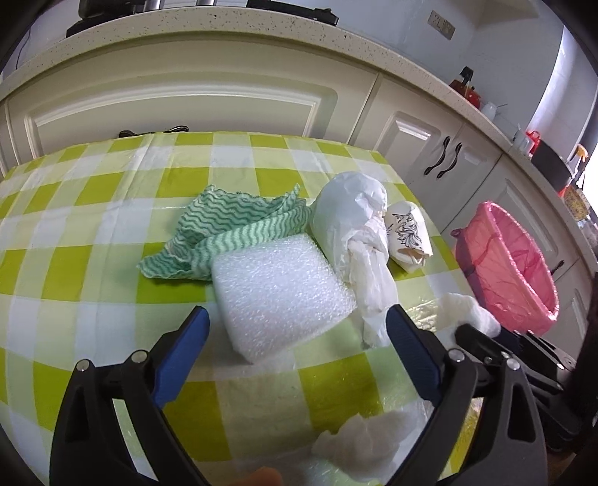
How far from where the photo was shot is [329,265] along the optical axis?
14.2 centimetres

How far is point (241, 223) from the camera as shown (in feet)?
0.637

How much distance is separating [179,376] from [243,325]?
0.042m

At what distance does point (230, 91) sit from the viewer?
288 mm

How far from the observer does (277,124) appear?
1.167ft

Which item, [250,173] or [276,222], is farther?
[250,173]

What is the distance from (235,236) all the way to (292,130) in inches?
11.93

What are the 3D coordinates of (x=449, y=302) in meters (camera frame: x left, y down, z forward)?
(-0.126, 0.047, 0.158)

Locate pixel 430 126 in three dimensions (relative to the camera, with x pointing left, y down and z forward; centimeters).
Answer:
(-30.3, -27.4, 41.2)

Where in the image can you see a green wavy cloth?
(224, 227)

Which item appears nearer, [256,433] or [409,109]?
[256,433]

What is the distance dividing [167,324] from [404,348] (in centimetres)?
14.8

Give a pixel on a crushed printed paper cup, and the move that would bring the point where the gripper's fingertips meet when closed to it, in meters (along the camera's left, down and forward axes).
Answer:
[407, 231], offset (-0.098, -0.047, 0.059)

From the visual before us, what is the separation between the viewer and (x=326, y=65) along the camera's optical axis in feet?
0.916

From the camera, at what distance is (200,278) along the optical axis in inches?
5.99

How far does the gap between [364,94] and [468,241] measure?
0.302 metres

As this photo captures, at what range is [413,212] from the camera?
0.675 feet

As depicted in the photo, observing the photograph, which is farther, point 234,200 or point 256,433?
point 234,200

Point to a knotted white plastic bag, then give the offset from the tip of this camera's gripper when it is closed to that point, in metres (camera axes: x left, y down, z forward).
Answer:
[351, 224], offset (-0.039, -0.050, 0.036)

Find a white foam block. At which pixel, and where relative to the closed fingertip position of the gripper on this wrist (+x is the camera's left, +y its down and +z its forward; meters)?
(280,288), offset (0.009, -0.012, -0.007)

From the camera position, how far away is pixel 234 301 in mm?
114
